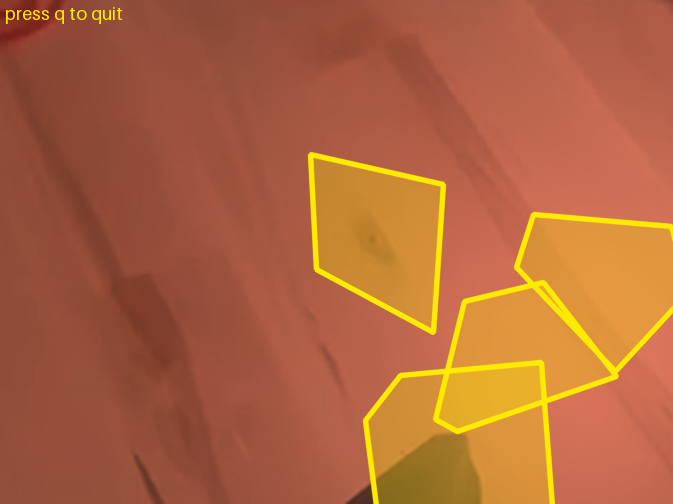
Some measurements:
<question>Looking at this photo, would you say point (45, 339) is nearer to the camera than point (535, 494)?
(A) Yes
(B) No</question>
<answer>(B) No</answer>
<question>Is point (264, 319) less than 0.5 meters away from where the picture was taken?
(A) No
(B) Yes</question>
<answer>(B) Yes</answer>
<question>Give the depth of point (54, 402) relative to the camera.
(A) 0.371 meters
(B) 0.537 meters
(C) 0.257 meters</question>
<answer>(C) 0.257 meters</answer>
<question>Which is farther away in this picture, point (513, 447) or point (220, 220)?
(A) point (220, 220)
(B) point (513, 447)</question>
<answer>(A) point (220, 220)</answer>
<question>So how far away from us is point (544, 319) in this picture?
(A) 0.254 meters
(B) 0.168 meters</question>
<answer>(A) 0.254 meters</answer>
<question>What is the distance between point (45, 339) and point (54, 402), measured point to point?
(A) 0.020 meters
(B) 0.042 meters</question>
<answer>(A) 0.020 meters</answer>
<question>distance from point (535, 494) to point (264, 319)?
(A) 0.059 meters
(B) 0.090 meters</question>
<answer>(B) 0.090 meters</answer>
